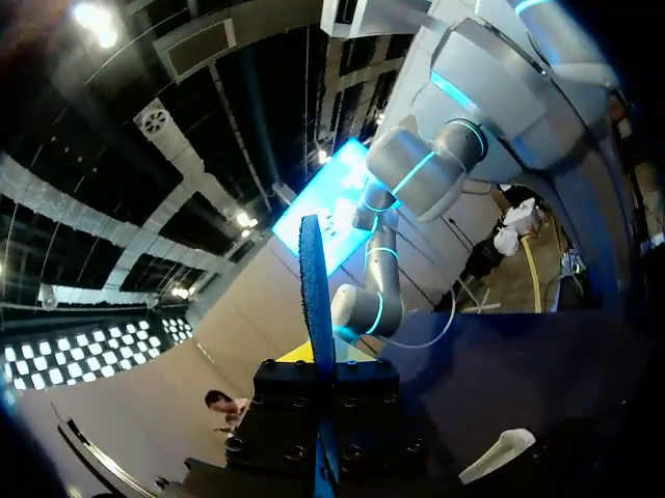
Between the spot at pixel (430, 367) and the spot at pixel (191, 321), the one that lies farther from the camera is the spot at pixel (191, 321).
Between the spot at pixel (444, 129) and the spot at pixel (313, 116), the nearer to the camera turns out to be the spot at pixel (444, 129).
The depth of the spot at pixel (495, 359) is 0.38 m.
The image puts the spot at pixel (370, 127) at a depth of 7.03 m.
From the lens, the spot at pixel (220, 302) is about 2.32 m away.
